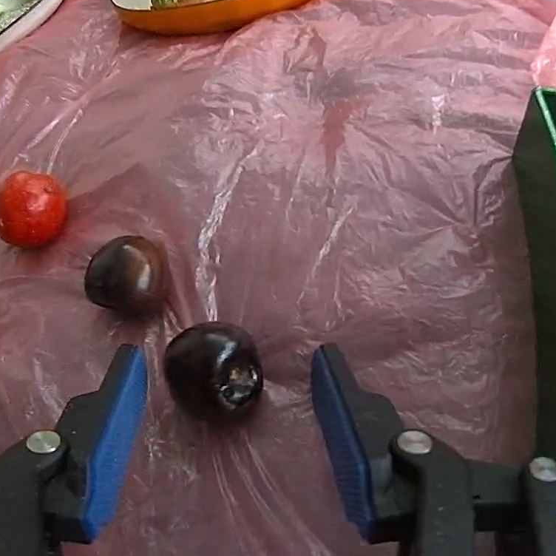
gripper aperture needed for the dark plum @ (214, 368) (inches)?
1.1
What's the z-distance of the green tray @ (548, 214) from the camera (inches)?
4.4
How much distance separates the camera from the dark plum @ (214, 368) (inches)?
4.5
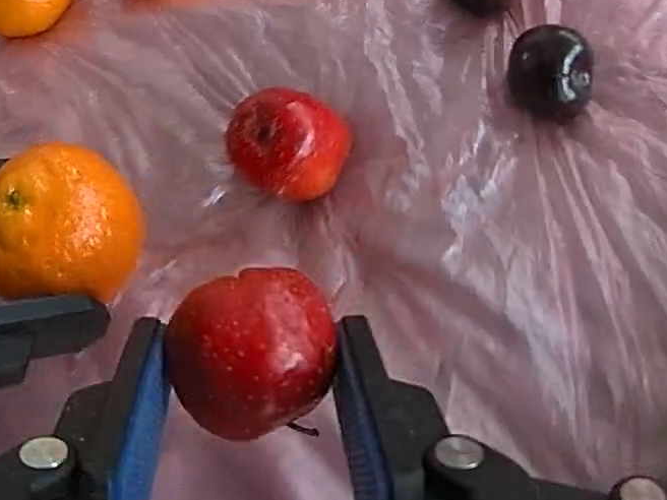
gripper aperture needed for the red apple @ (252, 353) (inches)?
1.2
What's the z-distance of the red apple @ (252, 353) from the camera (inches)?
4.1
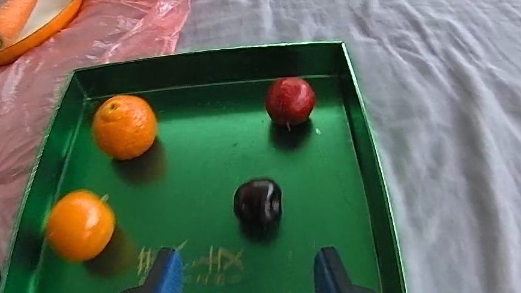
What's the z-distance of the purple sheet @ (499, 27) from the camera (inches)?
11.5
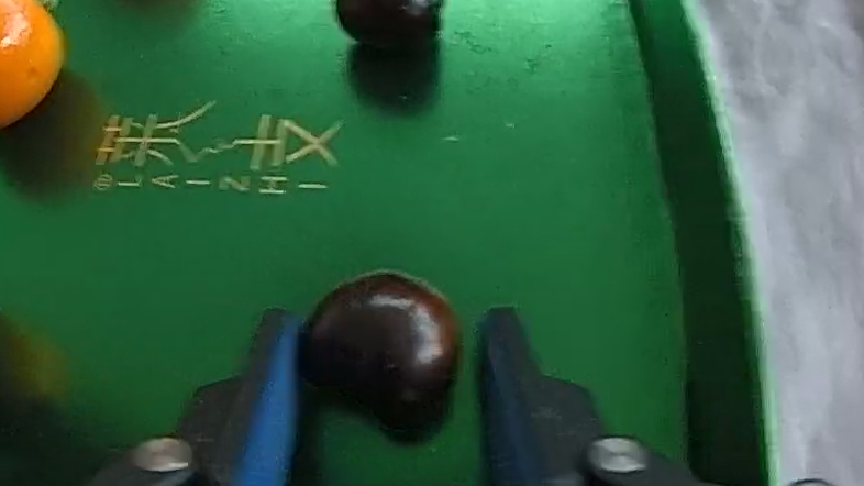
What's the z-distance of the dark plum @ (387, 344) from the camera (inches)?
4.3
